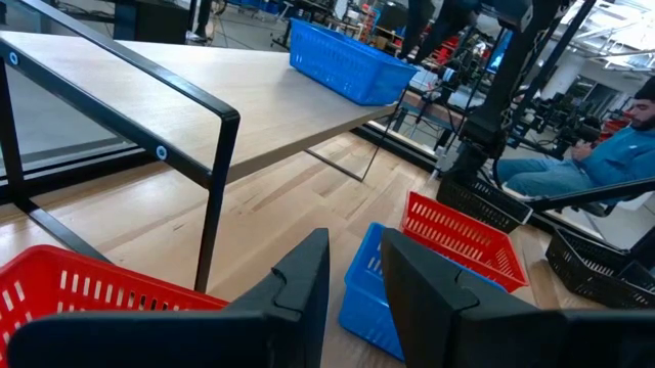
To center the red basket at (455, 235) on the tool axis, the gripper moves 17.0cm right and 17.2cm down.
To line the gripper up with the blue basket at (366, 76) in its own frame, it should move 3.3cm right and 4.5cm up.
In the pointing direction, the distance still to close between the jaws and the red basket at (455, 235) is 32.7cm.
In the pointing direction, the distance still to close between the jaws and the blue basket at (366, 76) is 32.4cm.
